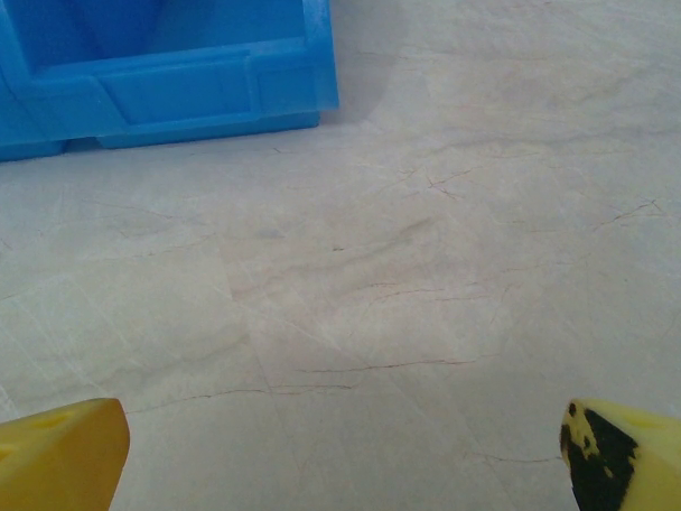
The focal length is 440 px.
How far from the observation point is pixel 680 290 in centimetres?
17.2

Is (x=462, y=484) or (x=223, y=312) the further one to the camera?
(x=223, y=312)

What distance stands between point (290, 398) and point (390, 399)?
0.117ft

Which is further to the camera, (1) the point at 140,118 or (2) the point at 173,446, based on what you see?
(1) the point at 140,118

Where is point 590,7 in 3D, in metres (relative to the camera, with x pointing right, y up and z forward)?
(0.178, 0.177, 0.312)

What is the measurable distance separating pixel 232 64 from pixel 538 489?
0.671 ft

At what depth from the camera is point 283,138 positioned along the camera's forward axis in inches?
9.78

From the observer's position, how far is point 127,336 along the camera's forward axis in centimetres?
17.9

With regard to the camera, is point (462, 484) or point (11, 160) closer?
point (462, 484)

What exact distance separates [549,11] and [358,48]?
0.141 meters

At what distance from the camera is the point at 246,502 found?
5.45 inches

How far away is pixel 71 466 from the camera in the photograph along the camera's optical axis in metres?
0.075

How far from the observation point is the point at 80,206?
0.749ft

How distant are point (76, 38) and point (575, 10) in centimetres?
32.2

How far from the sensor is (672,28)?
286 millimetres

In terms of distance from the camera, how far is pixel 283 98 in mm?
216

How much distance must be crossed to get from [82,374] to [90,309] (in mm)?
30

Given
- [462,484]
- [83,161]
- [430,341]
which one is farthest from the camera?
[83,161]

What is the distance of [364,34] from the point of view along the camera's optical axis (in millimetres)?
315

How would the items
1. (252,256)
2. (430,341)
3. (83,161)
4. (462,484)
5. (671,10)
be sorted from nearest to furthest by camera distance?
(462,484), (430,341), (252,256), (83,161), (671,10)

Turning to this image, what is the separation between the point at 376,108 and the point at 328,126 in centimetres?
3.1

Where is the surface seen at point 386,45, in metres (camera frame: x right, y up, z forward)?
(0.032, 0.145, 0.303)

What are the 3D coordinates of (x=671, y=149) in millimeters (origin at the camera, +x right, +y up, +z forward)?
(165, 53, 219)
